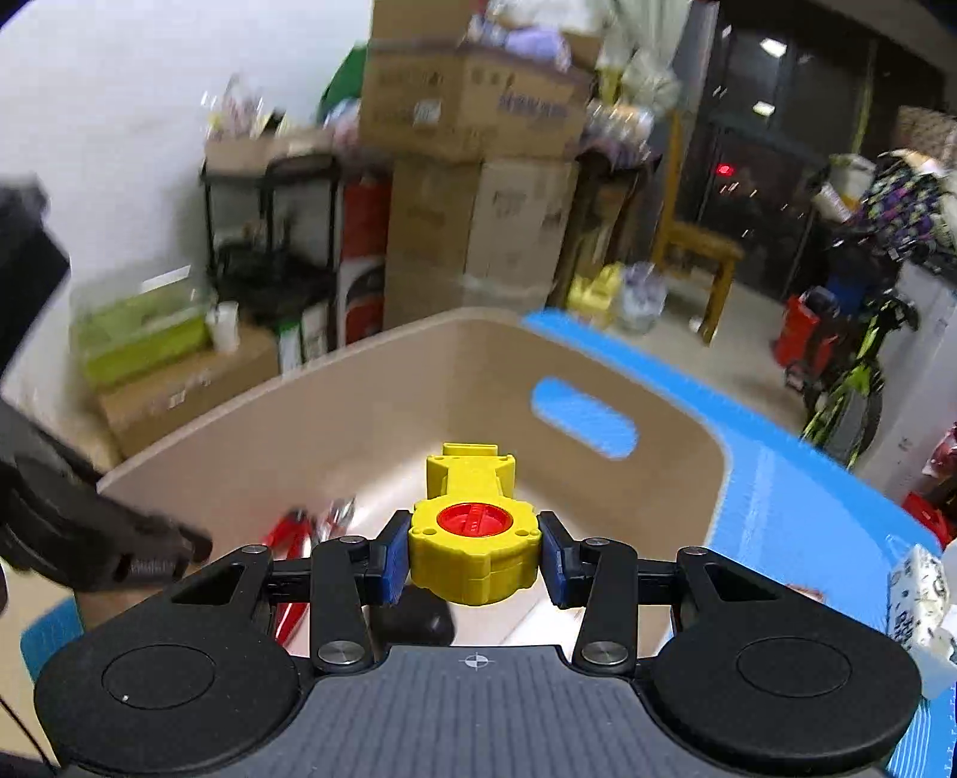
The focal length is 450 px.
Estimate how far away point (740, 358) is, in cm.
170.1
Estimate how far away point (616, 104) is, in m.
1.328
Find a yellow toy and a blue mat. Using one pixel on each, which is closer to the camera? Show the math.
Yellow toy: pixel (473, 533), depth ≈ 11.5 cm
Blue mat: pixel (796, 479), depth ≈ 39.9 cm
Depths: 11.5 < 39.9
Closer to the camera: yellow toy
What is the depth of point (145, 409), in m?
0.641
